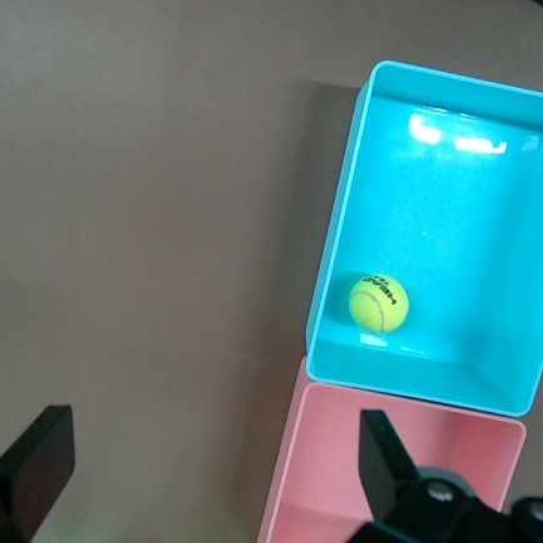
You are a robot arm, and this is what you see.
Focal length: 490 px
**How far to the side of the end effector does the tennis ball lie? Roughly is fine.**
6 inches right

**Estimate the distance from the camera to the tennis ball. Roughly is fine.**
21 inches

